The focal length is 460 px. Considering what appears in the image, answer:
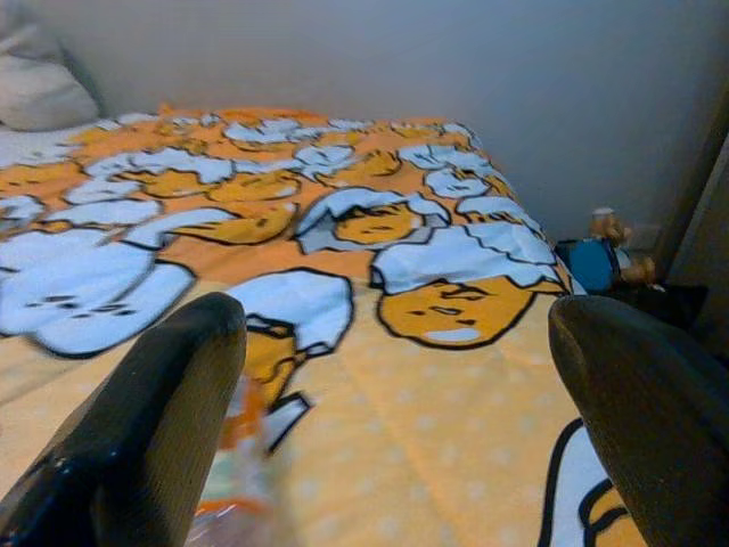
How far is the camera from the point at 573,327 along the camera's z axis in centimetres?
9.4

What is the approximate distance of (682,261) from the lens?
119.4 centimetres

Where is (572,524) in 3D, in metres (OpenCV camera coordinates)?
(0.103, 0.125, 0.227)

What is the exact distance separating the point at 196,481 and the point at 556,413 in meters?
0.265

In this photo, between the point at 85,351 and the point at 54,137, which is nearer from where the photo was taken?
the point at 85,351

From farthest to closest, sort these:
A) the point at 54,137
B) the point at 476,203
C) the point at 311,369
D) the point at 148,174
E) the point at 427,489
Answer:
the point at 54,137, the point at 148,174, the point at 476,203, the point at 311,369, the point at 427,489

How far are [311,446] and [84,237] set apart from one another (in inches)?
15.49

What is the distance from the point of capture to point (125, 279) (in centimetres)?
41.2

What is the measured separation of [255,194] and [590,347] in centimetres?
59.7

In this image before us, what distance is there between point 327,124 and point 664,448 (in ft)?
3.413

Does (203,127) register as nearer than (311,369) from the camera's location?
No

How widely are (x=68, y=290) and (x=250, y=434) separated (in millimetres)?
263

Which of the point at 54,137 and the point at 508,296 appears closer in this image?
the point at 508,296

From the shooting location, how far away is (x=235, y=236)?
496 millimetres

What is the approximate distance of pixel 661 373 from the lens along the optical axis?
0.069m

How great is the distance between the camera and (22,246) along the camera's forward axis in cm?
49.0

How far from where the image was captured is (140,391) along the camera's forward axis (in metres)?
0.063

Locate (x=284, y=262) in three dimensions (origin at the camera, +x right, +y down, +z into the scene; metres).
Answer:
(-0.076, -0.007, 0.448)

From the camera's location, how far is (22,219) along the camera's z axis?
562mm

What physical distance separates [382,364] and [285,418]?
79mm

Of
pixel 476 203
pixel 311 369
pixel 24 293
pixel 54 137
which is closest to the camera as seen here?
pixel 311 369

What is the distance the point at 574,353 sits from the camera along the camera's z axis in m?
0.094

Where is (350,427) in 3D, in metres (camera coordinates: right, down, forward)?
(-0.008, 0.094, 0.276)
